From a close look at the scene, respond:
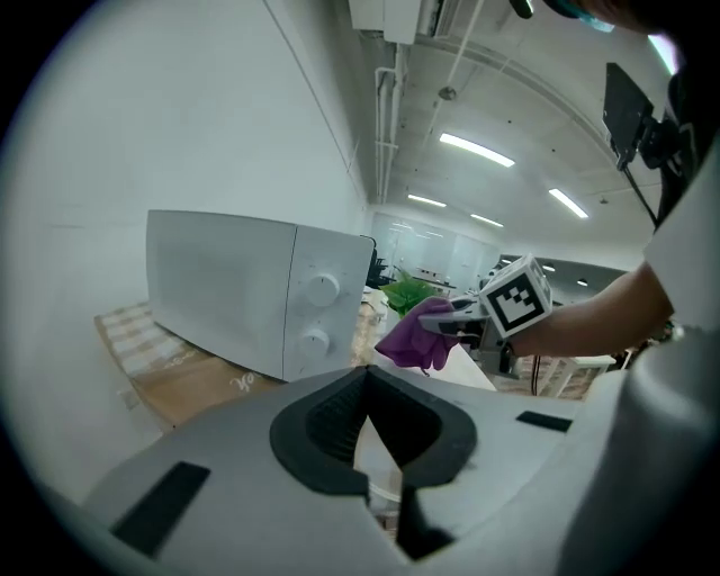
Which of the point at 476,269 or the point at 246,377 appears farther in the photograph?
the point at 476,269

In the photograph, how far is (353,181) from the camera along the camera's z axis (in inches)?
113.88

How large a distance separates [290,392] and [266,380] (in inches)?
9.55

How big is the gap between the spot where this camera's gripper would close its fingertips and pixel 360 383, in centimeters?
1.9

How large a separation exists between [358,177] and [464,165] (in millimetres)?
2707

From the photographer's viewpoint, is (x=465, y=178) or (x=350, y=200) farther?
(x=465, y=178)

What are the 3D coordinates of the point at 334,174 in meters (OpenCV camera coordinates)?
(-0.358, -1.409, 1.936)

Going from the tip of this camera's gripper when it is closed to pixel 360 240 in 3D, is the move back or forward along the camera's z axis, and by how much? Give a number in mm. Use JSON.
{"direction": "forward", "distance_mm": 84}

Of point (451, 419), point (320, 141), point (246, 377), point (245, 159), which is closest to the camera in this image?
point (451, 419)

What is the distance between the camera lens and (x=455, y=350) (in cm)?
49.3

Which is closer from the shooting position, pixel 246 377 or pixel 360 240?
pixel 360 240

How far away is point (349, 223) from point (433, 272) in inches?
129.08

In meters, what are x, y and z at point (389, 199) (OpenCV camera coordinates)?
(0.900, -2.833, 5.255)

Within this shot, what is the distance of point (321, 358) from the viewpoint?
0.210 meters

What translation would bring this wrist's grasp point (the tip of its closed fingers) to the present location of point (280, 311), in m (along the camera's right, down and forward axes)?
(-0.119, -0.018, 0.105)

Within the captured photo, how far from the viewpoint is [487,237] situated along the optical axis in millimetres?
4833

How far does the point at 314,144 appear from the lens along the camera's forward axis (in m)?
1.224

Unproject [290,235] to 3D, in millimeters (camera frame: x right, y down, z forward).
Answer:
(-87, -60, 193)

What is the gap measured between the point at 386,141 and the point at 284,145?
7.129 ft

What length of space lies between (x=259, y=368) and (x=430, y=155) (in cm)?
492.4

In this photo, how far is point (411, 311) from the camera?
0.303 meters

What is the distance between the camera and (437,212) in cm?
504.2

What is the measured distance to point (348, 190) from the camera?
2.741 meters

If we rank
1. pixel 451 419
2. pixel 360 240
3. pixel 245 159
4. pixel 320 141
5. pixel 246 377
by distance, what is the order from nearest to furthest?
pixel 451 419
pixel 360 240
pixel 246 377
pixel 245 159
pixel 320 141

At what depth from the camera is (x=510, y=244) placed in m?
4.662

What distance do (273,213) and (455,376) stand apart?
131.2 centimetres

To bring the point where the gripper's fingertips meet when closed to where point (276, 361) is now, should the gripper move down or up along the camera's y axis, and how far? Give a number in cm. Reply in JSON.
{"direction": "down", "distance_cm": 6.7}
